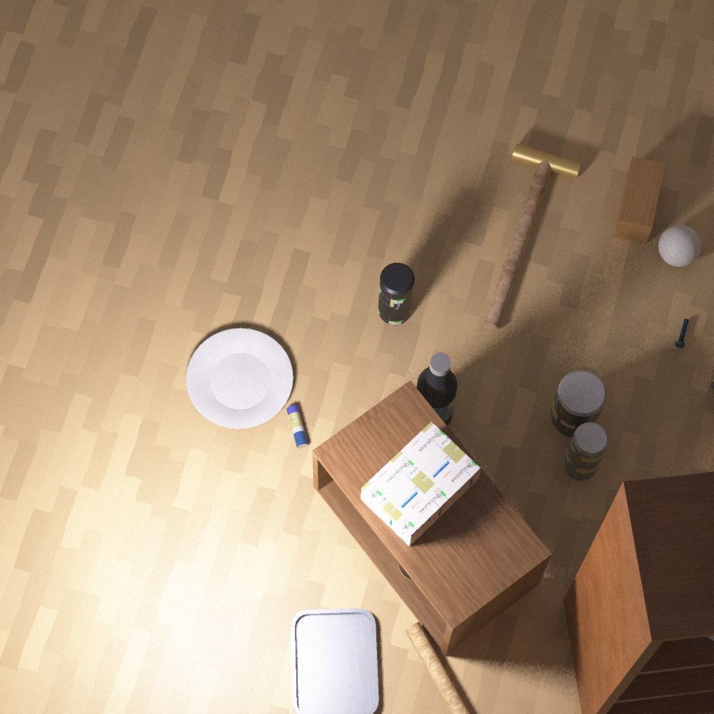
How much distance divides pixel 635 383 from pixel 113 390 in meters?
0.816

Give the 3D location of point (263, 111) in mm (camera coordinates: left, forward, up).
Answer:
(154, 3086, 406)

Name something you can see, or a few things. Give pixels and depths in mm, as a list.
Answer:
- bolt (682, 335): 2943 mm
- tray (334, 662): 2763 mm

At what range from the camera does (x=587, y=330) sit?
2.956 metres

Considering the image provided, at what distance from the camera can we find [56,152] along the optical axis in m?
3.055

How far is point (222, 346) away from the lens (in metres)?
2.928

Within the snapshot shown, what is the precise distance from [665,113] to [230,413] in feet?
2.900

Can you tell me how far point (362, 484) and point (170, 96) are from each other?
808 millimetres

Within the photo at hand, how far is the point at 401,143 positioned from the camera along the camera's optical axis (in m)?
3.068

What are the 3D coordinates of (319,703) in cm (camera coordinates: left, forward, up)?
(5.5, 274.1, -50.8)

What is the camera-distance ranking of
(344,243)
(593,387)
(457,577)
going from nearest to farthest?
(457,577), (593,387), (344,243)

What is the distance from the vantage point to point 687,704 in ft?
8.971

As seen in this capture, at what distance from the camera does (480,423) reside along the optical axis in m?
2.899

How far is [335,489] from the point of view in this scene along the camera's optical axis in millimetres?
2847

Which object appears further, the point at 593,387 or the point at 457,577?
the point at 593,387

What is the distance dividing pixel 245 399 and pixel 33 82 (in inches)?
26.17

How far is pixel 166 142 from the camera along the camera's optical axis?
3064 millimetres

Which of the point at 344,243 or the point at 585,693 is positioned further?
the point at 344,243
